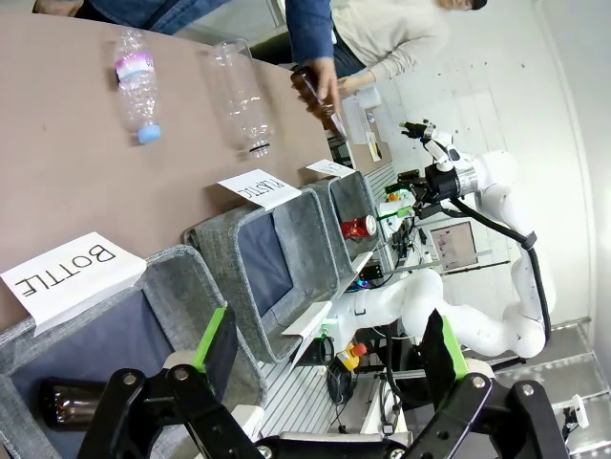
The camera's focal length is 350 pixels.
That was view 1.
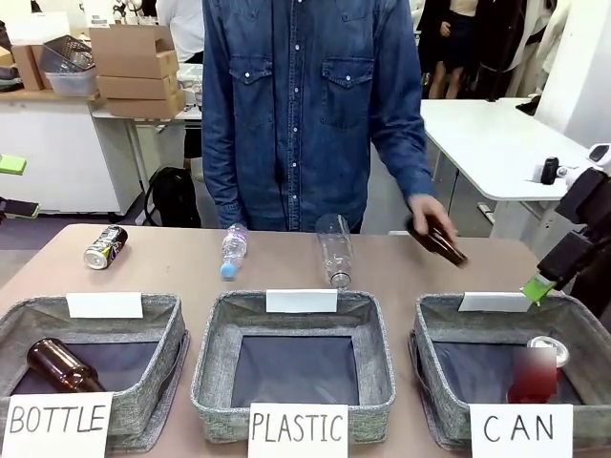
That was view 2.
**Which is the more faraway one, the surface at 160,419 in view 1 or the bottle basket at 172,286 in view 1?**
The bottle basket at 172,286 in view 1.

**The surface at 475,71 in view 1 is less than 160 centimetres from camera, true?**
No.

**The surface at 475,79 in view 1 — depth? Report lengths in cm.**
About 281.1 centimetres.

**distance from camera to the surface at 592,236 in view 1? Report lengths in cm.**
About 268.2 centimetres.

